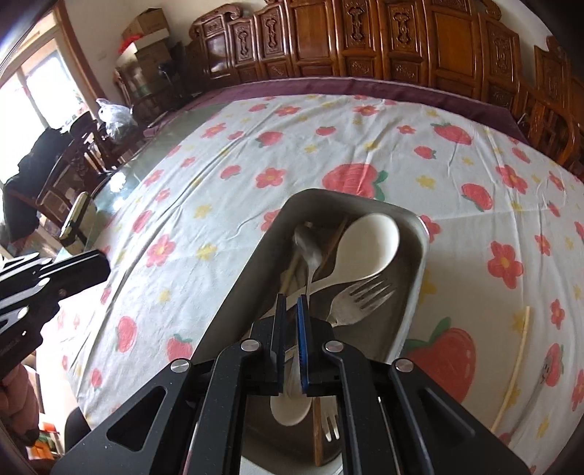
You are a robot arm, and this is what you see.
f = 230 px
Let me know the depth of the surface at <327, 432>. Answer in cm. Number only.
11.3

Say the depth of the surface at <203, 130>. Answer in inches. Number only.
19.0

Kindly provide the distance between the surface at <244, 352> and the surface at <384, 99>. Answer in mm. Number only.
524

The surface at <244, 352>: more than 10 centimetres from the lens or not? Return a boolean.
false

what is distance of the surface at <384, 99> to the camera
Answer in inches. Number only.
15.2

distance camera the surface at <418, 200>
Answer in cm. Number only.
22.5

